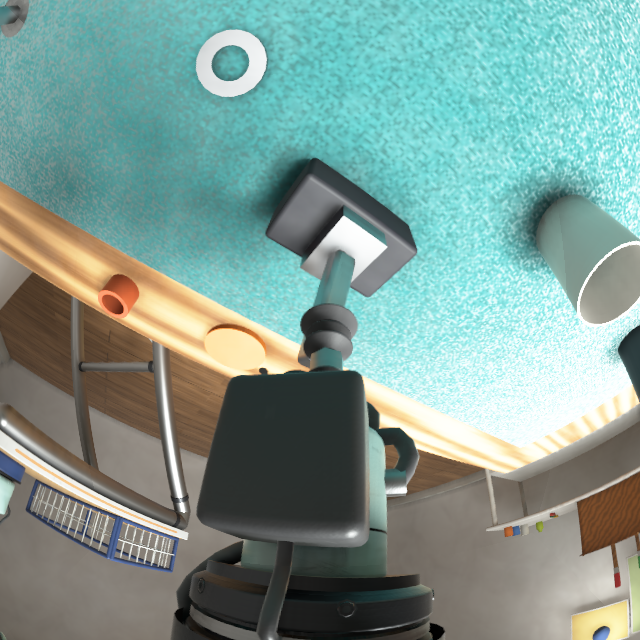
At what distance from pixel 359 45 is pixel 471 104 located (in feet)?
0.294

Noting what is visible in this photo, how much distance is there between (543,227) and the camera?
0.730 feet

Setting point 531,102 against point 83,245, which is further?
point 83,245

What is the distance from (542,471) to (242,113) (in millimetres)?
3214

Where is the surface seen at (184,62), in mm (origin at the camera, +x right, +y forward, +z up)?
(-98, 159, 187)

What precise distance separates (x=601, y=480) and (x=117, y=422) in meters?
4.586

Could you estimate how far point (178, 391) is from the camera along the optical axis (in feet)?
6.483

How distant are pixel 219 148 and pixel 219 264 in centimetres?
11.4

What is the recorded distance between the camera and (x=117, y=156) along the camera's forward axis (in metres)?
0.210

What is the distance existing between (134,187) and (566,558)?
3.496 metres

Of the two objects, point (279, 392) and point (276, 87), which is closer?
point (279, 392)

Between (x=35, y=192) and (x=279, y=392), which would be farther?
(x=35, y=192)

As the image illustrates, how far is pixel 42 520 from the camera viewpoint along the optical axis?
0.503 m

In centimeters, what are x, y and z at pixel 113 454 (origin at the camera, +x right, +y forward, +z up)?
(-196.4, 235.4, -127.9)

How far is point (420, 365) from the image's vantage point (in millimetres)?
380

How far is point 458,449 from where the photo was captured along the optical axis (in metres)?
0.594

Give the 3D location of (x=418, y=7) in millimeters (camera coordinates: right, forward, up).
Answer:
(65, 126, 206)

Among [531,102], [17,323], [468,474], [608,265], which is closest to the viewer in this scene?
[531,102]

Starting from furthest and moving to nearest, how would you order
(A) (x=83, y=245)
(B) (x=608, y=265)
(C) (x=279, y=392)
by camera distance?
(A) (x=83, y=245)
(B) (x=608, y=265)
(C) (x=279, y=392)

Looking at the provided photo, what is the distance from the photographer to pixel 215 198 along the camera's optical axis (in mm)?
242

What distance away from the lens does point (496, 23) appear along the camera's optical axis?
0.401 ft

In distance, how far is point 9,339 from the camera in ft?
6.003

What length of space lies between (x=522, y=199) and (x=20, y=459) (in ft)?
2.499
